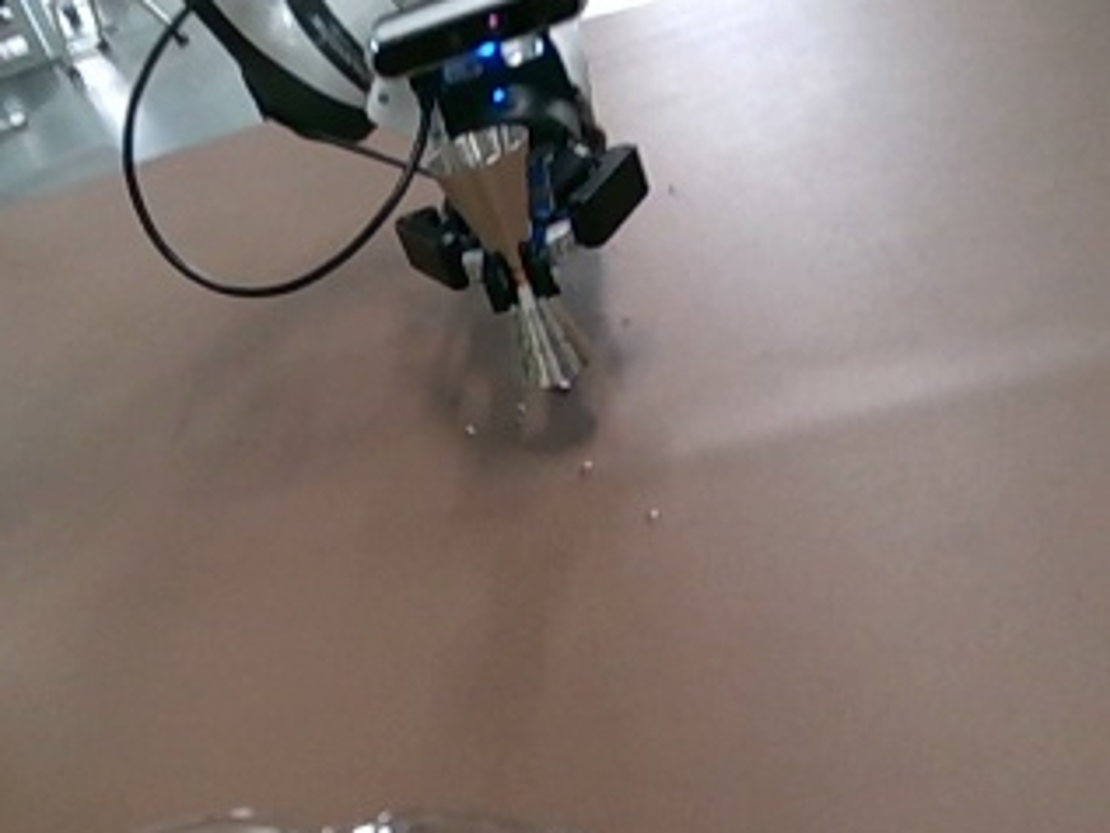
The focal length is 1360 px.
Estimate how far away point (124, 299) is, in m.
1.07
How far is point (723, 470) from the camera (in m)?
0.62
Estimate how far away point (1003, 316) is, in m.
0.65
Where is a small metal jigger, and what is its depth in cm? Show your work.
Location: (484, 166)
Edges: (475, 135), (546, 391)
Apparent span = √((546 - 475)² + (391 - 135)²) = 266 px
Actual span ≈ 13.9 cm
Depth = focal length × actual span / apparent span = 1360 × 13.9 / 266 = 71.1 cm
